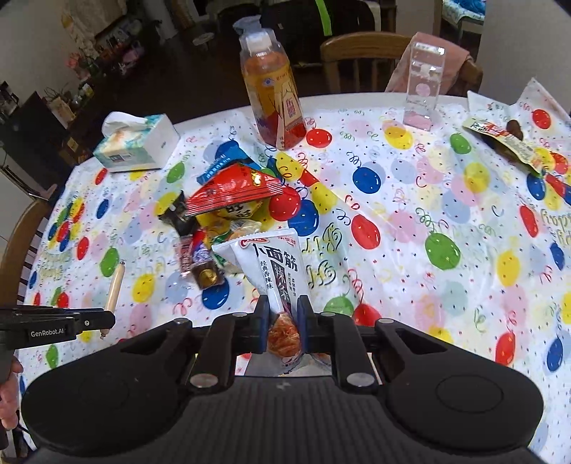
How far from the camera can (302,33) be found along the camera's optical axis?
1272 millimetres

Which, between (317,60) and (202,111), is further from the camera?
(202,111)

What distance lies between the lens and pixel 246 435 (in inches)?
1.56

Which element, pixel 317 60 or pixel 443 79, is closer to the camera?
pixel 443 79

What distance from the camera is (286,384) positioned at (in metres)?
0.055

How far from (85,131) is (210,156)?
8.170ft

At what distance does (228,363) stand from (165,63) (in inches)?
140.29

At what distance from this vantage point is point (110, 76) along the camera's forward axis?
217.9cm

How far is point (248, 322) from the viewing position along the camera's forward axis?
0.316 ft

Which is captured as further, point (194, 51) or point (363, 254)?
point (194, 51)

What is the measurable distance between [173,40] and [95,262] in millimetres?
4231

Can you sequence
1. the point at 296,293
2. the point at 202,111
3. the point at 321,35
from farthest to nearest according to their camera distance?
the point at 202,111, the point at 321,35, the point at 296,293

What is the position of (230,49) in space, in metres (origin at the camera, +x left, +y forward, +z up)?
(0.546, 2.228, 1.956)

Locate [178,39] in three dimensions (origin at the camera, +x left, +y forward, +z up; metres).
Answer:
(1.584, 2.984, 3.018)

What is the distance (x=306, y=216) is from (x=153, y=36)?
14.553 ft

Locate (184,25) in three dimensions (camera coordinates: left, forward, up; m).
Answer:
(1.629, 3.157, 3.539)

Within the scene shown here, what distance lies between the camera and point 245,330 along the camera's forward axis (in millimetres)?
92

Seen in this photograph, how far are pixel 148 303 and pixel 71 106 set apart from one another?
2811mm

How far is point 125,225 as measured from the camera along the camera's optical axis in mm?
397

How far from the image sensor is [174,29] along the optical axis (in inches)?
123.11

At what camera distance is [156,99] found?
2030 millimetres

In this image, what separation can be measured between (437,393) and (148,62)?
13.322 feet

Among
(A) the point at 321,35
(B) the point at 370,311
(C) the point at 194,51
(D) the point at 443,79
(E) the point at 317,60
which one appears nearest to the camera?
(B) the point at 370,311
